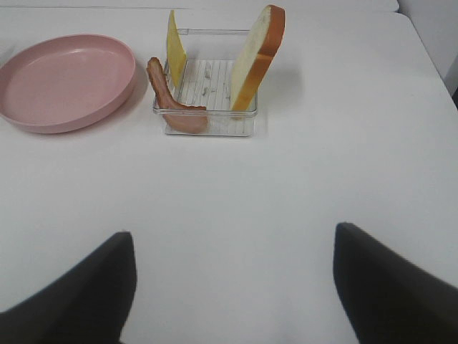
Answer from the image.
In a mirrored, selfie-style preview of this shot, which way from the bread slice at <265, 37> is the bacon strip at <193, 125>: right or left?
Options: right | left
right
Looking from the camera, should the label 'the bacon strip at <193, 125> is on the right of the bread slice at <265, 37>' be rejected?
Options: no | yes
yes
If the image is read out row by row starting from the top, is the bread slice at <265, 37> reached before the bacon strip at <193, 125>?
Options: yes | no
yes
